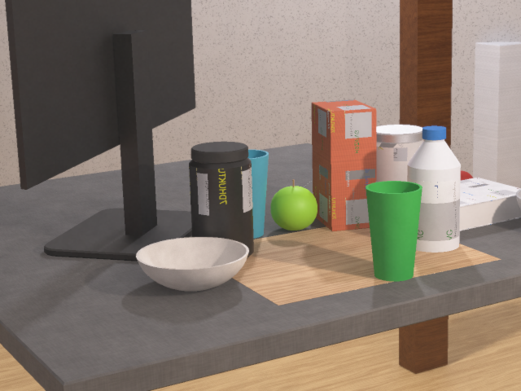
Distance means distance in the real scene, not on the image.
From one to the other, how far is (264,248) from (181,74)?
1.220ft

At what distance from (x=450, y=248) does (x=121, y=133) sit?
455 mm

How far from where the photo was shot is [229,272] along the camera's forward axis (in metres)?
1.221

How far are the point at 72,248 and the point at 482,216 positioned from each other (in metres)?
0.558

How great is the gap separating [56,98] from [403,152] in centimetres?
56.7

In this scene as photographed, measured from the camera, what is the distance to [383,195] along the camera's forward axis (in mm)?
1222

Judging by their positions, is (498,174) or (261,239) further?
(498,174)

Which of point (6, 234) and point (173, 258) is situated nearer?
point (173, 258)

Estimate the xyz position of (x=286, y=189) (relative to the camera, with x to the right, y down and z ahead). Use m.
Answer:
(0.035, -0.008, 1.468)

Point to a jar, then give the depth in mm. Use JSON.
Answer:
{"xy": [221, 192], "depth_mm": 1313}

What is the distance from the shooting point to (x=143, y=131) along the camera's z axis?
1.432 m

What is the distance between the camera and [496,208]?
1.484 meters

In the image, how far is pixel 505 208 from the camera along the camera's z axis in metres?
1.493

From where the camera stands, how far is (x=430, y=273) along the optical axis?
50.38 inches

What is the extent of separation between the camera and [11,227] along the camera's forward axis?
1540 millimetres

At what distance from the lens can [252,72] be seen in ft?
13.350

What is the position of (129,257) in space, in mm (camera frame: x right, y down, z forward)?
(-167, 79, 1362)

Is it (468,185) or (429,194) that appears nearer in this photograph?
(429,194)

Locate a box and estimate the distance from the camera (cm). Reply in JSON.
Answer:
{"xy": [343, 162], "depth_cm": 145.1}
